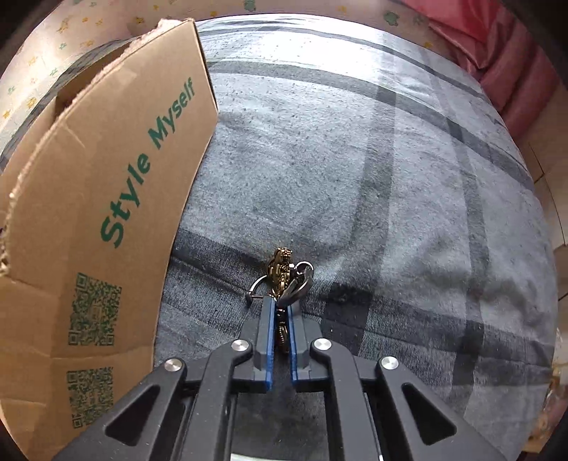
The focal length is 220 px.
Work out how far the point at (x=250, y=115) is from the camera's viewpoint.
19.5 cm
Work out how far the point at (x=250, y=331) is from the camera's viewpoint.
9.1 cm
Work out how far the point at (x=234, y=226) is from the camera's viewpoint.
15.0 cm
